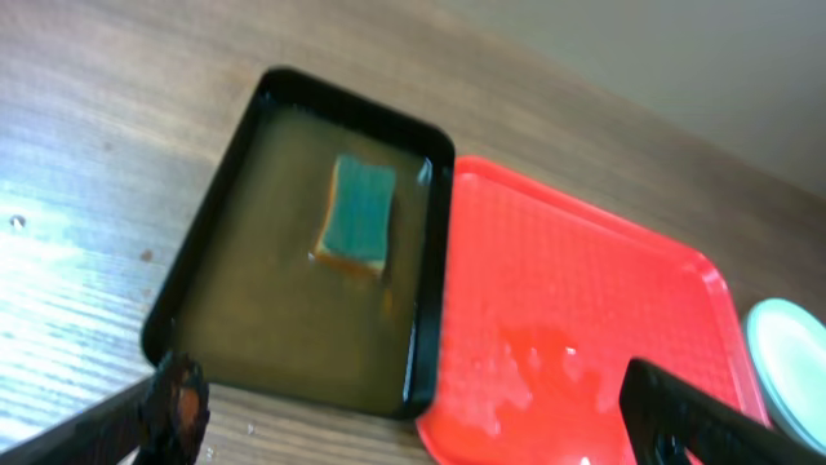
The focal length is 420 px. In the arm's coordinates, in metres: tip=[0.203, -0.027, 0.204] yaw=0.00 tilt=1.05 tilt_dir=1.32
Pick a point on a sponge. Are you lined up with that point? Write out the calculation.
Sponge: at (351, 246)
Going straight down, the gripper lands at: (278, 448)
Offset right in the picture: about 0.028 m
Offset up in the picture: about 0.140 m
Picture right, in the arm's axes = (cos(yaw), sin(yaw)) = (cos(0.00), sin(0.00)) = (1.000, 0.000)
Picture up, in the arm's axes = (-sin(yaw), cos(yaw)) = (0.000, 1.000)
Move = offset right * picture right + offset up * picture up = 0.028 * (1.000, 0.000) + 0.140 * (0.000, 1.000) = (0.028, 0.140) m
Target = tip + move = (0.203, -0.027) + (0.028, 0.140) = (0.231, 0.113) m
Length of the move = sqrt(0.028^2 + 0.140^2) = 0.143 m
Lined up (within 0.02 m)? 0.143 >= 0.02, so no
